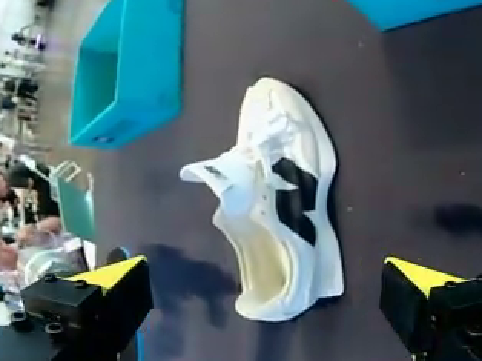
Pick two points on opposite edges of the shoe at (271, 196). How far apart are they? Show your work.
True size ≈ 23.6 cm
Endpoints: (239, 120), (316, 301)
Apparent size = sqrt((316 - 239)^2 + (301 - 120)^2) = 197 px
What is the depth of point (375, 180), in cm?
34.1
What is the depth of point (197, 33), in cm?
60.4
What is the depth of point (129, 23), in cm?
55.1
